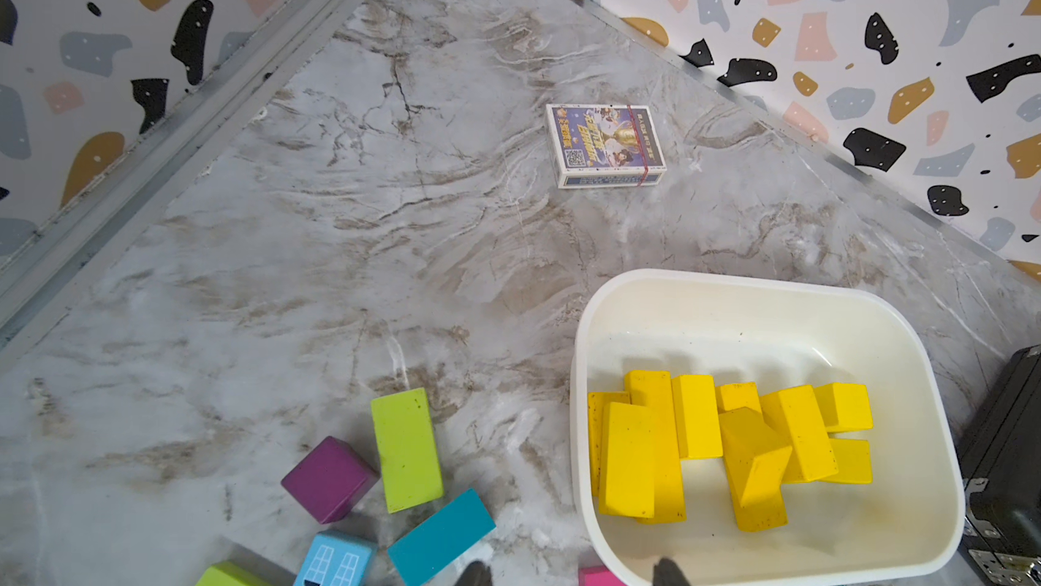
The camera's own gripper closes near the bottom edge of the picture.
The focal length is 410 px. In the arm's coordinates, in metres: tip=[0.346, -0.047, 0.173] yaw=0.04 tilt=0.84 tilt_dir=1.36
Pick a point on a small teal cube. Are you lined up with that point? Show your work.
Small teal cube: pixel (330, 581)
Where the gripper would land if it went straight down: (502, 533)
Offset right in the picture: about -0.083 m
Offset up in the picture: about -0.018 m
Picture right, in the arm's axes = (cos(yaw), sin(yaw)) = (cos(0.04), sin(0.04)) = (0.999, 0.040)
Picture up, in the arm's axes = (-sin(yaw), cos(yaw)) = (-0.040, 0.999)
Move = offset right * picture right + offset up * picture up = -0.083 * (0.999, 0.040) + (-0.018) * (-0.040, 0.999) = (-0.082, -0.021) m
New position = tip + move = (0.346, -0.047) + (-0.082, -0.021) = (0.264, -0.068) m
Length of the move = sqrt((-0.082)^2 + (-0.021)^2) = 0.085 m
Lined up (within 0.02 m)? 0.085 >= 0.02, so no
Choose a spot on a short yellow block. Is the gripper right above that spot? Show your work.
Short yellow block: pixel (628, 428)
Where the gripper would land if it went straight down: (502, 533)
Offset right in the picture: about 0.066 m
Offset up in the picture: about 0.053 m
Picture right, in the arm's axes = (cos(yaw), sin(yaw)) = (cos(0.04), sin(0.04)) = (0.999, 0.040)
Picture up, in the arm's axes = (-sin(yaw), cos(yaw)) = (-0.040, 0.999)
Move = offset right * picture right + offset up * picture up = 0.066 * (0.999, 0.040) + 0.053 * (-0.040, 0.999) = (0.064, 0.056) m
New position = tip + move = (0.346, -0.047) + (0.064, 0.056) = (0.410, 0.009) m
Length of the move = sqrt(0.064^2 + 0.056^2) = 0.085 m
Lined up (within 0.02 m)? 0.085 >= 0.02, so no
